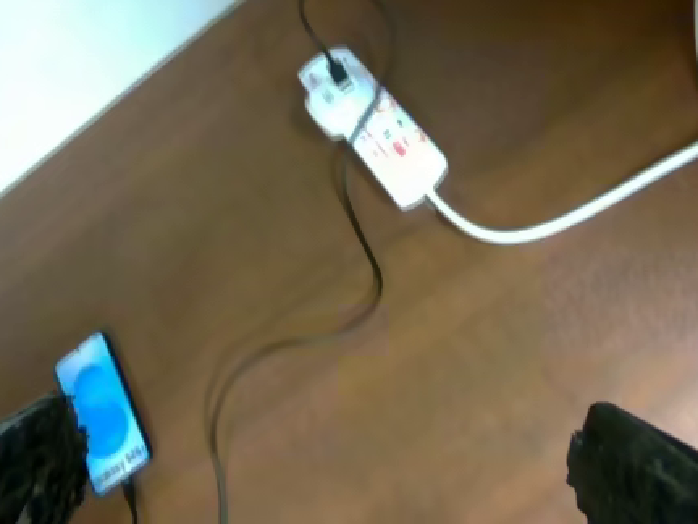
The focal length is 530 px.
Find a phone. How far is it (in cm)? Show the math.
Position in the image: (88, 372)
Edges: (80, 344), (125, 479)
Apparent size = sqrt((125 - 80)^2 + (479 - 344)^2) = 142 px
Real size ≈ 15.8 cm
Depth = focal length * real size / apparent size = 530 * 15.8 / 142 = 59.0 cm
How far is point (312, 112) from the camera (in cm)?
54.4
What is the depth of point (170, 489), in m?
0.512
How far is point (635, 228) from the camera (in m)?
0.462
